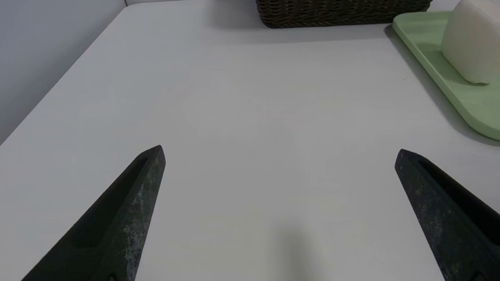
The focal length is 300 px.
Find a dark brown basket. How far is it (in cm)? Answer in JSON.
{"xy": [341, 8], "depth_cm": 40.5}
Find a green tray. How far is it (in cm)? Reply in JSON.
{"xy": [495, 120], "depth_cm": 26.2}
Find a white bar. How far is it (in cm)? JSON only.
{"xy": [481, 39], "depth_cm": 28.2}
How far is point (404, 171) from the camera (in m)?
0.117
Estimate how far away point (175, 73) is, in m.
0.354
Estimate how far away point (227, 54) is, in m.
0.380
